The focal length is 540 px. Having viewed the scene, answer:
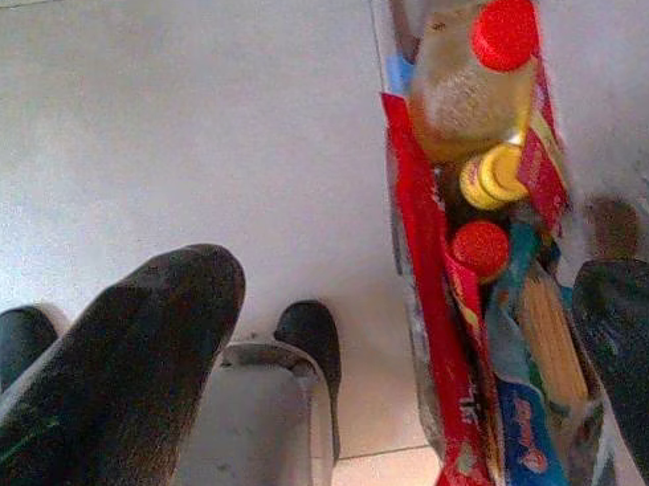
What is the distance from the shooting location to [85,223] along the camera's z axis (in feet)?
2.132

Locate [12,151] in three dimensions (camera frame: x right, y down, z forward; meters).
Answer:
(-0.370, -0.109, 0.655)

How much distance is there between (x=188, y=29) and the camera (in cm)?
64.6

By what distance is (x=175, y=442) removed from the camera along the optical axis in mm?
77

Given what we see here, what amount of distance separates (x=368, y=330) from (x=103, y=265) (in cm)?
32.1

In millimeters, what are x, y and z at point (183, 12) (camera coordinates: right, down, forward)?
(-169, -276, 646)

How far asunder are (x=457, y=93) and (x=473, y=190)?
0.062 meters

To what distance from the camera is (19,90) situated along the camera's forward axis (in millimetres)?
654

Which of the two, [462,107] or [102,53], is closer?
[462,107]

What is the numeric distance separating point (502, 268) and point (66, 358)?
0.306 meters

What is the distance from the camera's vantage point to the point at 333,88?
636mm

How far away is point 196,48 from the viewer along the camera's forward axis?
2.118 ft

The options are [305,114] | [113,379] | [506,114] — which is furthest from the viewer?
[305,114]

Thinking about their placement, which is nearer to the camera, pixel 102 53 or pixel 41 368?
pixel 41 368

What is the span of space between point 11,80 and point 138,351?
0.712 meters

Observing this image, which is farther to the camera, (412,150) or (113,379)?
(412,150)

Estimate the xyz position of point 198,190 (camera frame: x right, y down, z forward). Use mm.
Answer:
(-151, -64, 647)

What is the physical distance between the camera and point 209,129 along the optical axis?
2.118 feet

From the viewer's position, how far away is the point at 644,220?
0.113m

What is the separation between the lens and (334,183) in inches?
24.70

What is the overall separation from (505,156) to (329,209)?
0.336m

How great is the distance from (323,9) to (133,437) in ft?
2.118

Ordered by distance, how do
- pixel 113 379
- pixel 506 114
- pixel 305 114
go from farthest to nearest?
pixel 305 114, pixel 506 114, pixel 113 379
